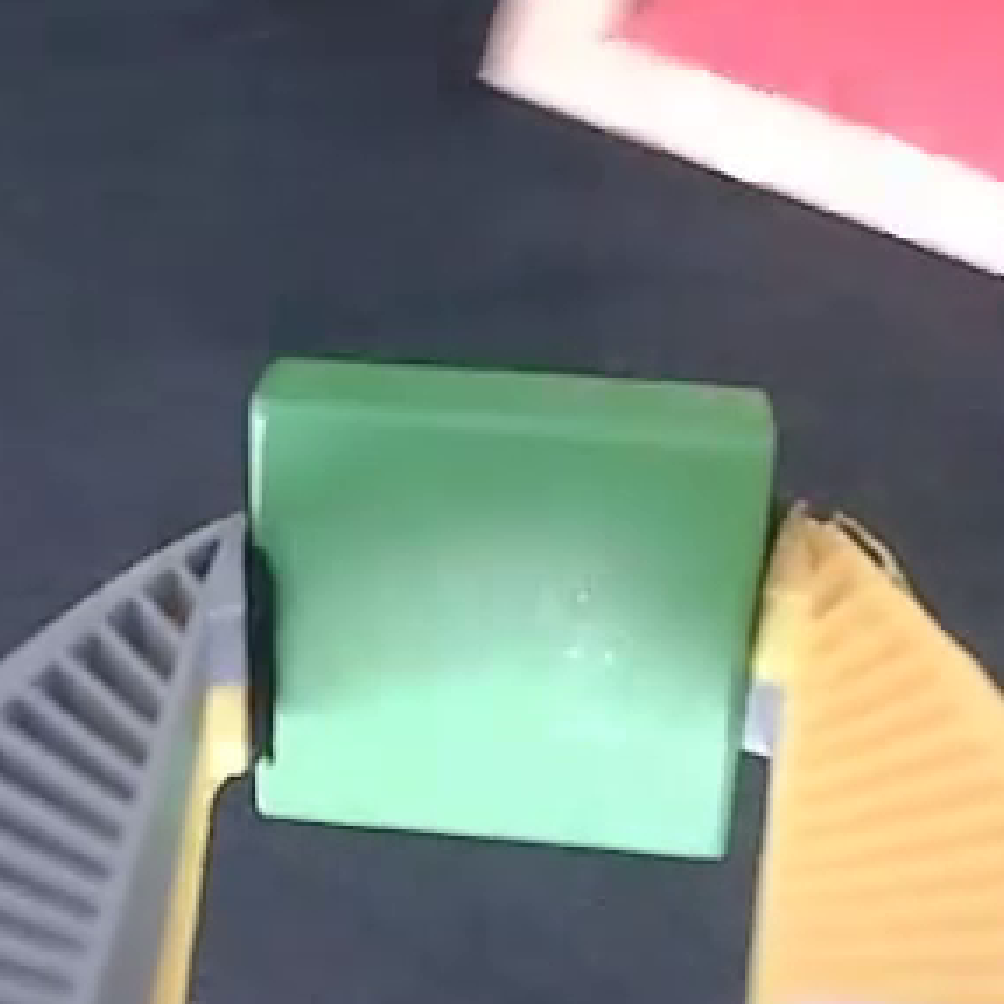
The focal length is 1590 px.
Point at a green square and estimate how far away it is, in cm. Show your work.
Pixel: (512, 557)
Endpoints: (273, 585), (750, 625)
Apparent size = √((750 − 273)² + (625 − 585)²) = 479 px
Actual size ≈ 3.6 cm
Depth = focal length × actual size / apparent size = 1590 × 3.6 / 479 = 11.9 cm
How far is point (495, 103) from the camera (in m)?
0.178
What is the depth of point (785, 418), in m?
0.180
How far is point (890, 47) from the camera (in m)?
0.157
